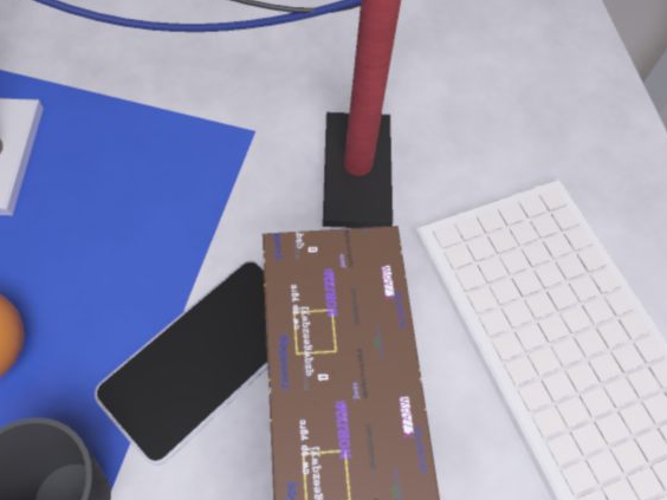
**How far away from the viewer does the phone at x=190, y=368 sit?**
approximately 0.452 meters

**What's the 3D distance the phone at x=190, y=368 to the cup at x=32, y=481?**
approximately 0.121 meters

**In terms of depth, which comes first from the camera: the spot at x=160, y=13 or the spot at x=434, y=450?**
the spot at x=434, y=450

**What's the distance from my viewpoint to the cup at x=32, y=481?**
approximately 0.406 meters

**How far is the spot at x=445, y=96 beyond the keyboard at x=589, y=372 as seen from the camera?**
approximately 0.129 meters

